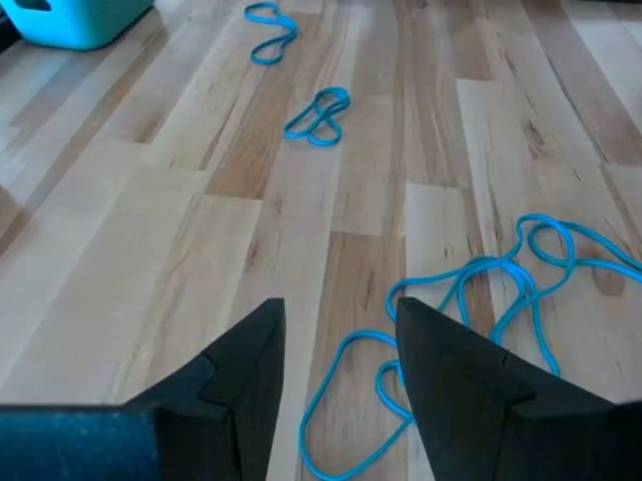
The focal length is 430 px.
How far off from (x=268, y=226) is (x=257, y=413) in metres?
0.187

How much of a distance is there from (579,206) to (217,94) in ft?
0.894

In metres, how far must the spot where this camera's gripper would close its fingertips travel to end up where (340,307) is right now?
0.110

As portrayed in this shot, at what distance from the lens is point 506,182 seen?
0.287 metres

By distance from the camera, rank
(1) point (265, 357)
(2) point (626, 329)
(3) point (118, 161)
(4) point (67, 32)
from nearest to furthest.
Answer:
(1) point (265, 357)
(2) point (626, 329)
(3) point (118, 161)
(4) point (67, 32)

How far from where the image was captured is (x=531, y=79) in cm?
37.8

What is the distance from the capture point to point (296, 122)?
0.324 m

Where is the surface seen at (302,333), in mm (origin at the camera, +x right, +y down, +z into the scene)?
(-9, 45, 208)

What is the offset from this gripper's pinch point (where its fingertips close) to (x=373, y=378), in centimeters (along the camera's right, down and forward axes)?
(1.7, 4.2, 8.5)

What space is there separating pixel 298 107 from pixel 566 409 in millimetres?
312

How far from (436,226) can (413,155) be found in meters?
0.067

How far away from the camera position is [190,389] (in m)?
0.061

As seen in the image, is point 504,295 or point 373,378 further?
point 504,295

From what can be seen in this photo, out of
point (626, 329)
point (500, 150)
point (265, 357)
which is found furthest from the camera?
point (500, 150)

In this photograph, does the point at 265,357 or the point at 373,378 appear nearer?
the point at 265,357

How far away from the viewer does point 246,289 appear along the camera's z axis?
8.82 inches

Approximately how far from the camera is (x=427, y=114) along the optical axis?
0.336m

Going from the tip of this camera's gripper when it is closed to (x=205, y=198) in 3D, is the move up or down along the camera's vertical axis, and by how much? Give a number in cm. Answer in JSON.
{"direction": "up", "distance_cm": 4.6}

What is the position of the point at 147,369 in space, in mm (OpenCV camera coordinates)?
(-79, 59, 193)

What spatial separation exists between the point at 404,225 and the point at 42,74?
332 millimetres

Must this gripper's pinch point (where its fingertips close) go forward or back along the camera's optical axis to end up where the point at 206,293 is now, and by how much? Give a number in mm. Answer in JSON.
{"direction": "forward", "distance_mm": 112}

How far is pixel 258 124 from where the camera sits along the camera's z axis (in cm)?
32.0

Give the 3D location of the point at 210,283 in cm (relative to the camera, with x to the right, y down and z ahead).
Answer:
(-5.8, 2.3, 22.5)

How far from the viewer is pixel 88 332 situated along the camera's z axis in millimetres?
204

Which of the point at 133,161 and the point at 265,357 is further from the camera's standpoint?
the point at 133,161

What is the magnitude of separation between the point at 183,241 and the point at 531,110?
282 mm

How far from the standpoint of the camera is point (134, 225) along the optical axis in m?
0.250
